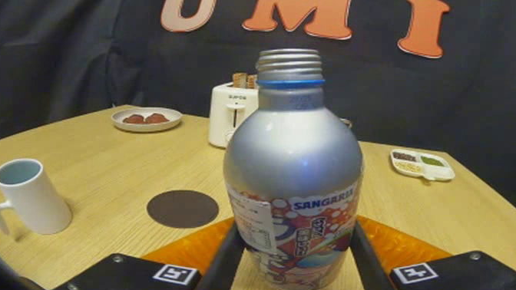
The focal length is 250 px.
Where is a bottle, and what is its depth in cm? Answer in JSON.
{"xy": [292, 167], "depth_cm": 9.3}
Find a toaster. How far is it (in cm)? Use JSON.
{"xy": [233, 100], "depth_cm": 52.8}
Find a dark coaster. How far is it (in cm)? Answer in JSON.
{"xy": [179, 208], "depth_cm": 31.6}
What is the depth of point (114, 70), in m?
0.797
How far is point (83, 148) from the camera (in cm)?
40.4
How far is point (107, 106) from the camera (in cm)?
83.9
